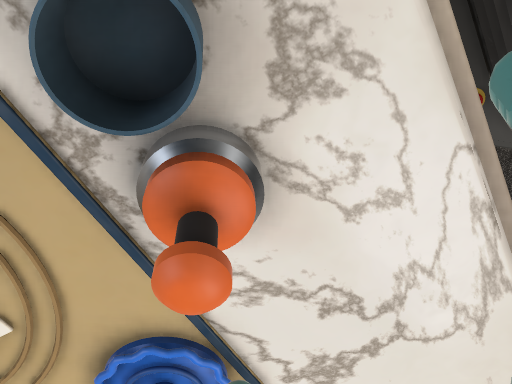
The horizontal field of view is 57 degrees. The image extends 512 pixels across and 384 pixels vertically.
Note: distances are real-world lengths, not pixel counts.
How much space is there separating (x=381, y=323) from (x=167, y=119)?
29.1 centimetres

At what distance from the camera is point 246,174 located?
316 millimetres

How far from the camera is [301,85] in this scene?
313 millimetres

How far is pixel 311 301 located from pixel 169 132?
20.1 cm

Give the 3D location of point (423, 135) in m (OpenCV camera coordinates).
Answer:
(0.121, -0.041, 0.337)

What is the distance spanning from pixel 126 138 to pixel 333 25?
0.158m

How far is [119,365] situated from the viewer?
429 millimetres

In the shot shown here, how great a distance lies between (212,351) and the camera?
442mm

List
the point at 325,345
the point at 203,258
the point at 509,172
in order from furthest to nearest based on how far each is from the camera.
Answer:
the point at 509,172, the point at 325,345, the point at 203,258

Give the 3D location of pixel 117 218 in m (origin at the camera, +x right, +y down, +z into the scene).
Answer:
(-0.107, 0.021, 0.362)

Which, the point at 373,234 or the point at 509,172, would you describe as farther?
the point at 509,172

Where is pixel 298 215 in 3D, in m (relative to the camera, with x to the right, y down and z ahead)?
(0.034, 0.019, 0.369)

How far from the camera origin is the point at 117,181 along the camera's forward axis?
13.59 inches

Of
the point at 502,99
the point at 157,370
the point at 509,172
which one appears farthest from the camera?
the point at 509,172

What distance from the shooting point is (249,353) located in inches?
17.81

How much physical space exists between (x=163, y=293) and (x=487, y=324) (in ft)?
1.127

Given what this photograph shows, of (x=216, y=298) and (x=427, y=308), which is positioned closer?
(x=216, y=298)

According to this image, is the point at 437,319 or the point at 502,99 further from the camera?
the point at 437,319

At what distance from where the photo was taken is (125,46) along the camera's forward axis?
288 mm

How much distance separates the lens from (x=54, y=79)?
0.263 m

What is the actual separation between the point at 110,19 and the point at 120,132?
7.0 centimetres

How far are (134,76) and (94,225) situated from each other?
126 mm

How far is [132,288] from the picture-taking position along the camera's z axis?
396mm
